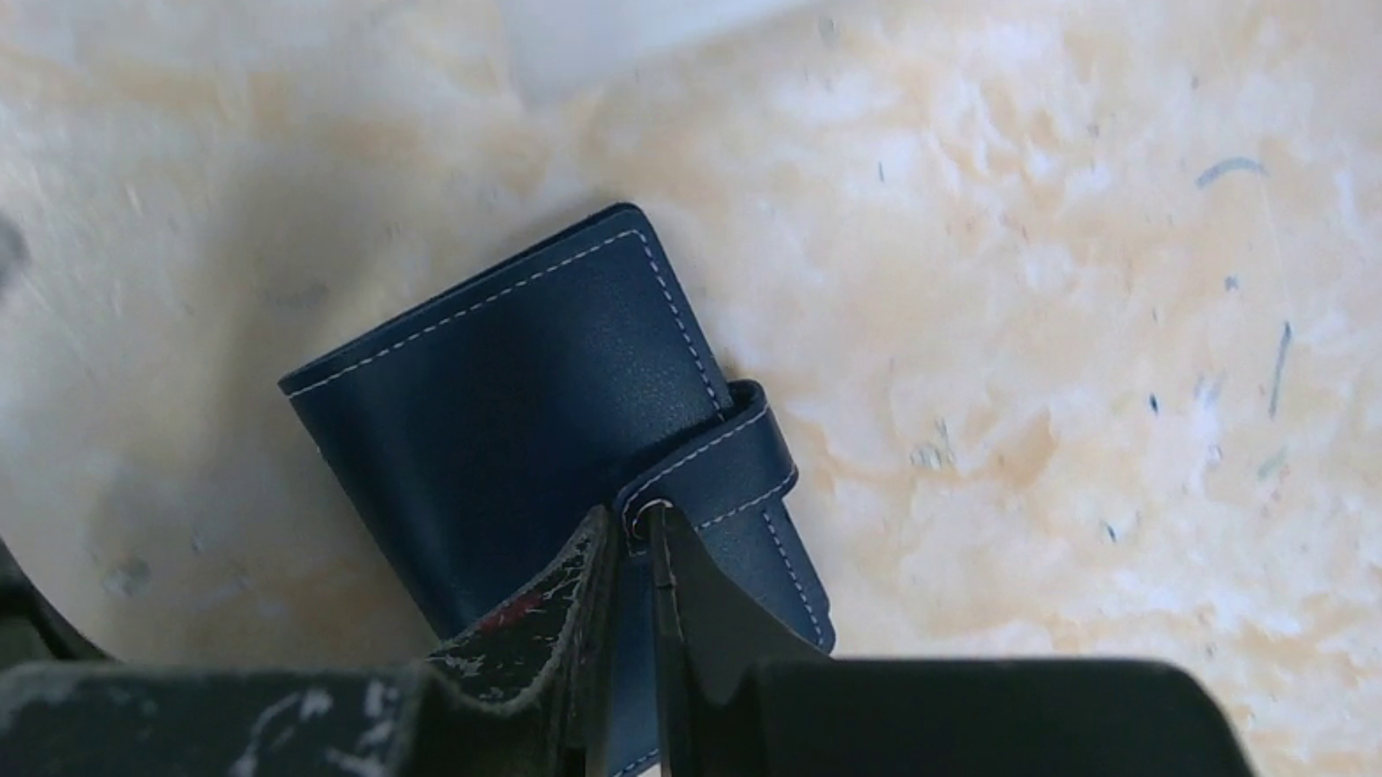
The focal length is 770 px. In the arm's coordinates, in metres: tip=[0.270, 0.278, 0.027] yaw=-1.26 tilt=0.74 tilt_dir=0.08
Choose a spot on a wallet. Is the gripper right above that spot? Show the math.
Wallet: at (533, 402)
Where the gripper would land: (636, 520)
Error right in the picture ~ -0.020 m
Error up in the picture ~ 0.023 m
Picture right, in the arm's axes = (cos(yaw), sin(yaw)) = (cos(-1.26), sin(-1.26)) = (0.306, -0.952)
Picture up, in the arm's axes = (-sin(yaw), cos(yaw)) = (0.952, 0.306)
Move = error right * picture right + error up * picture up = -0.020 * (0.306, -0.952) + 0.023 * (0.952, 0.306) = (0.016, 0.026) m
Goal = tip + move = (0.270, 0.278) + (0.016, 0.026) = (0.286, 0.304) m
Length of the move = sqrt(0.016**2 + 0.026**2) = 0.031 m
Lined up (within 0.02 m)? 0.031 >= 0.02, so no
